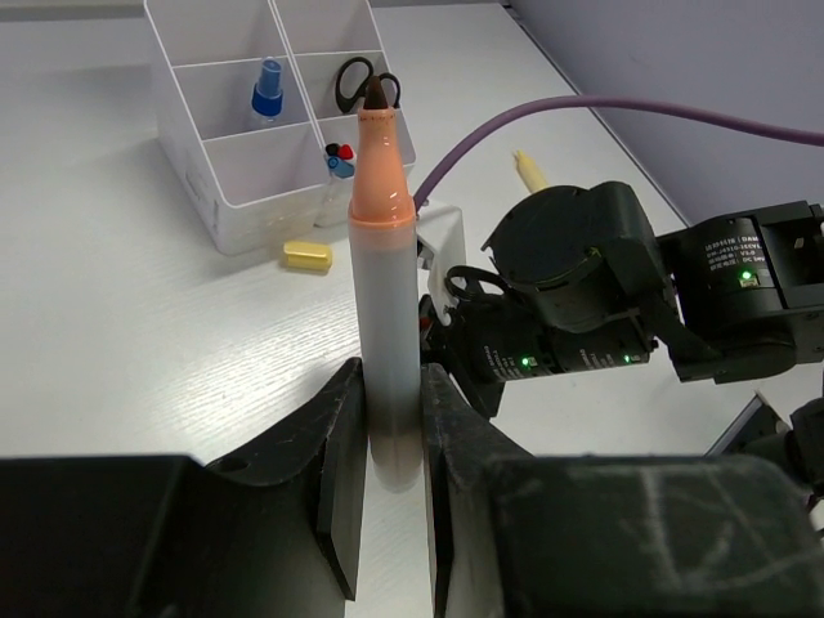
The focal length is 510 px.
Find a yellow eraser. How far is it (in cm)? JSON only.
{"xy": [307, 255], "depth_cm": 43.7}
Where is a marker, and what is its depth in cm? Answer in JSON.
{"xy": [384, 296], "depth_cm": 10.3}
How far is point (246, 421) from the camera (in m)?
0.371
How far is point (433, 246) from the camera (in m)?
0.293
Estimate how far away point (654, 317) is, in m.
0.250
